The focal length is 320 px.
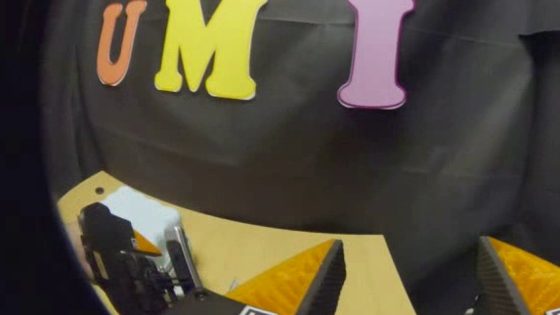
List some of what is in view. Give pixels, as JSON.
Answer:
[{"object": "suitcase", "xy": [143, 214]}]

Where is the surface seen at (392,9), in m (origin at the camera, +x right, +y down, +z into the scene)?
(0.234, -0.386, 0.629)

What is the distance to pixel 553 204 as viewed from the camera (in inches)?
23.14

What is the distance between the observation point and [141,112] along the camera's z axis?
87.8cm

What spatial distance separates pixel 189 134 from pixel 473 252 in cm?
90.1

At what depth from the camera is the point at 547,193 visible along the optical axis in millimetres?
612

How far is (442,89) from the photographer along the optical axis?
2.247 ft

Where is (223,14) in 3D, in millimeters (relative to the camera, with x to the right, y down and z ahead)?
(-175, -399, 752)

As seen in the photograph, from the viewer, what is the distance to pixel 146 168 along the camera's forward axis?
36.18 inches

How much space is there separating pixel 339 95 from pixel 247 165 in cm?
30.7

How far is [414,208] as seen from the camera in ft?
2.550

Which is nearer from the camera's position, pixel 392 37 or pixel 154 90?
pixel 392 37

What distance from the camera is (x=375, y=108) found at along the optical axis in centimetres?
70.4

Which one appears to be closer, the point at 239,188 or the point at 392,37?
the point at 392,37

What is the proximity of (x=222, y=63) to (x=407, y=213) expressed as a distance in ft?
2.127

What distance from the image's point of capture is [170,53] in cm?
82.2

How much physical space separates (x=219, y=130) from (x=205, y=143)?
0.190ft

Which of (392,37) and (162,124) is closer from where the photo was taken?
(392,37)
